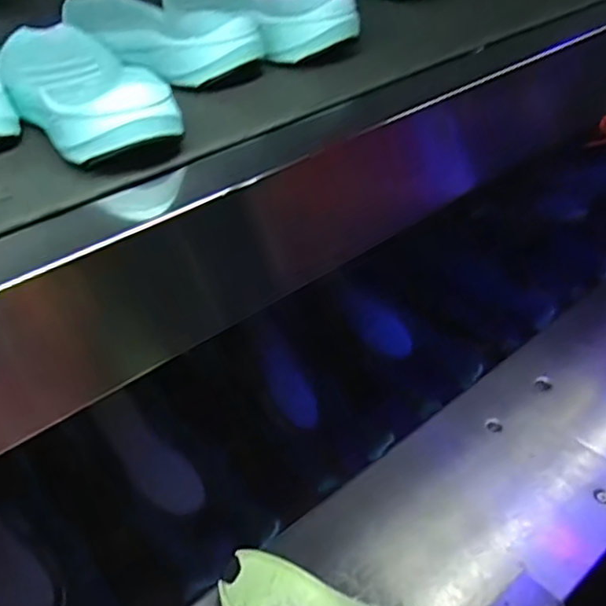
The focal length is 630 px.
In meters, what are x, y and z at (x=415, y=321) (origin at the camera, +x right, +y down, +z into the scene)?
(0.174, 0.031, 0.985)

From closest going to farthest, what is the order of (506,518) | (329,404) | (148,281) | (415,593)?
(415,593)
(506,518)
(148,281)
(329,404)

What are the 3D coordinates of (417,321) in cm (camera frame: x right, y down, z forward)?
(17.9, 3.0, 99.1)

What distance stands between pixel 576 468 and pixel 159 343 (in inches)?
20.27

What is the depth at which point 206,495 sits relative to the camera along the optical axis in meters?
0.720

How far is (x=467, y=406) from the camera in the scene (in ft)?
2.661

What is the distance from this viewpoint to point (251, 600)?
0.555 m

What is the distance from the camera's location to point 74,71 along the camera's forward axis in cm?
48.4

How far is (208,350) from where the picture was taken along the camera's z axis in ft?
2.690

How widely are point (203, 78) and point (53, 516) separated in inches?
19.66

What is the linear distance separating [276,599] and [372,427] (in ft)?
1.020

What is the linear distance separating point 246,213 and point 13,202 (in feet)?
1.385

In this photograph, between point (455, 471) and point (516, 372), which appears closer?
point (455, 471)

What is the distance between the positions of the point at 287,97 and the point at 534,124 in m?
0.617

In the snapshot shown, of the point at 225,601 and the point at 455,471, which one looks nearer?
the point at 225,601

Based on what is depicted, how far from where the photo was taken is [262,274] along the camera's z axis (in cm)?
79.4

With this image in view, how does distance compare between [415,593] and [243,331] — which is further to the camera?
[243,331]

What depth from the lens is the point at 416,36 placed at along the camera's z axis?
0.695 meters

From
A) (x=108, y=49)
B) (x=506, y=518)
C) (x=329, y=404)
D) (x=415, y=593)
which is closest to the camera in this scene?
(x=108, y=49)

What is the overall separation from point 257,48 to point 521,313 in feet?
2.337

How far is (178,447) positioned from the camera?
2.465 ft

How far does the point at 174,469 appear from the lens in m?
0.735

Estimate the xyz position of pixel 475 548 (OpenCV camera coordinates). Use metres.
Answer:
(0.179, 0.255, 0.636)
